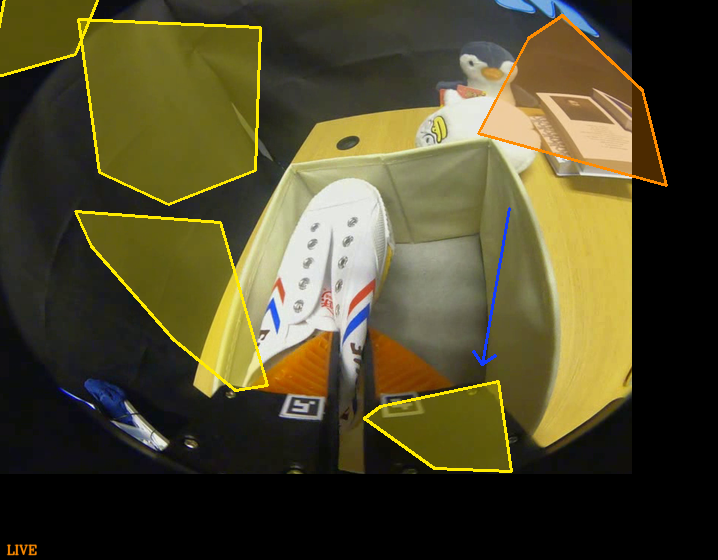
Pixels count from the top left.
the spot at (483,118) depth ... 24cm
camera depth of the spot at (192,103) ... 62cm
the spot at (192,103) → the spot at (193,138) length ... 14cm
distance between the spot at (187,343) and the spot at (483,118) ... 101cm
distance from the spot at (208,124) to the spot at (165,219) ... 38cm
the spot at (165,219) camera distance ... 66cm
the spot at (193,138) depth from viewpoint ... 67cm
